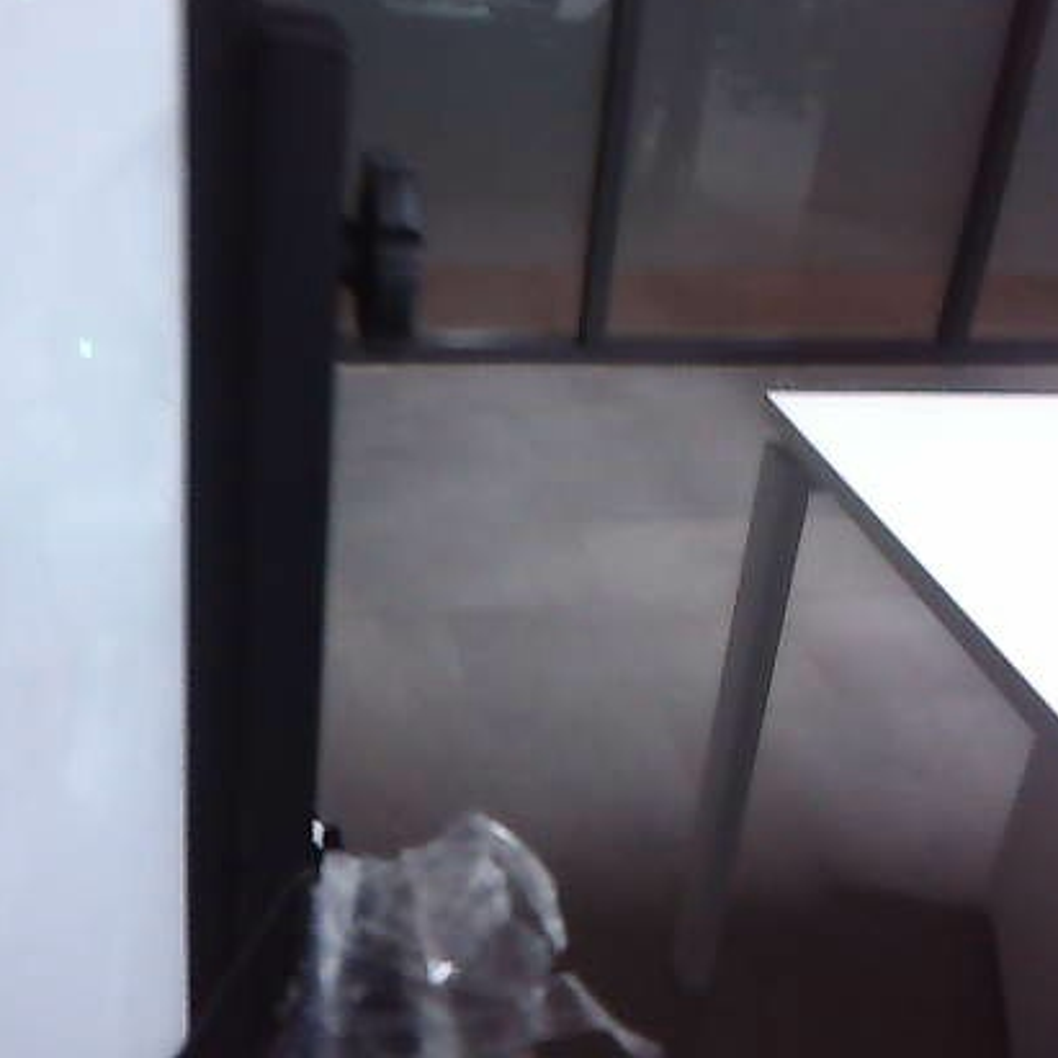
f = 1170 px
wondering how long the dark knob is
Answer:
4.4 cm.
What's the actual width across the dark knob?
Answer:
1.7 cm.
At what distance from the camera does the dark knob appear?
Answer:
26.8 cm.
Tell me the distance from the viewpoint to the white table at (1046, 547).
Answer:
92.4 cm.
